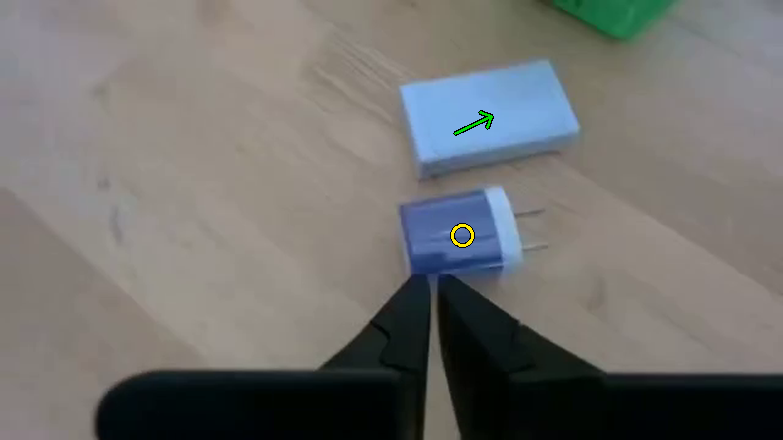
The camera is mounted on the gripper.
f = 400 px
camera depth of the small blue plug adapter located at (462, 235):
12.0 cm.
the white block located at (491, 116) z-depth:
14.6 cm.
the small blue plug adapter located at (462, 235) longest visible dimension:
3.5 cm.
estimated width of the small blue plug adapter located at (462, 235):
2.5 cm.
